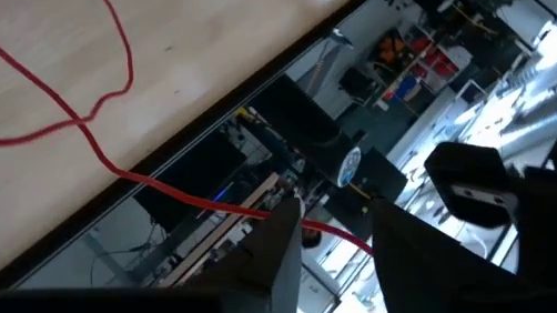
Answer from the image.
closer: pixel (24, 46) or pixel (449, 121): Pixel (24, 46).
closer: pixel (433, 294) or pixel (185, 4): Pixel (433, 294).
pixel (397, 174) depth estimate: 9.3 ft.
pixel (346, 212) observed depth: 8.5 ft.
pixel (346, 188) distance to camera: 8.8 ft.
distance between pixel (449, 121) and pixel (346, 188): 8.0 ft.
